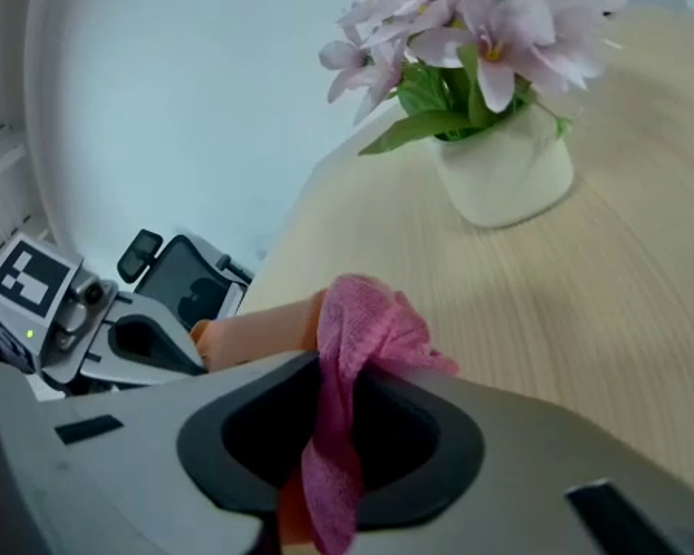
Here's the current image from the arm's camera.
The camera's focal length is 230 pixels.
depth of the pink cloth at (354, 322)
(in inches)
3.8 in or so.
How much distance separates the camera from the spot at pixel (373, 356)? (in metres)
That's 0.094 m.
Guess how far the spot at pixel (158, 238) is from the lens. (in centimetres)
About 115.0 cm from the camera.
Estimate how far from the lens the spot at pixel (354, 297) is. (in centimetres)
I'd estimate 10.1 cm.
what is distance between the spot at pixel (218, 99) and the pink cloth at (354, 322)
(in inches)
Looks like 39.9 in.
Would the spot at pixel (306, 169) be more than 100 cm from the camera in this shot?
no
